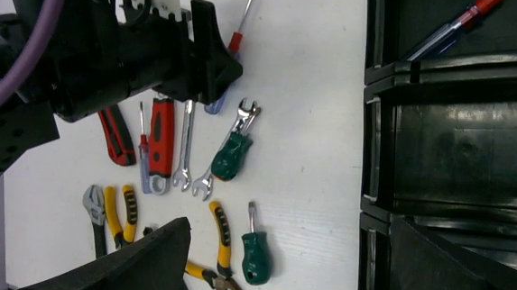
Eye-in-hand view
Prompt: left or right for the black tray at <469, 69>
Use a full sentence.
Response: To reach the black tray at <469, 69>, the hand has to go right.

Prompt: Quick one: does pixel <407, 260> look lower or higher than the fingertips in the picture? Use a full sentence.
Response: Pixel <407, 260> is lower in the picture.

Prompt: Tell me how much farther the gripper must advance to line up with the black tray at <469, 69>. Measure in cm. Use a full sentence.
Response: The along-axis distance from the fingertips to the black tray at <469, 69> works out to 14.0 centimetres.

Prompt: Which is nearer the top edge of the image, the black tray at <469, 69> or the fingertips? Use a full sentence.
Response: The black tray at <469, 69> is nearer the top of the image than the fingertips.

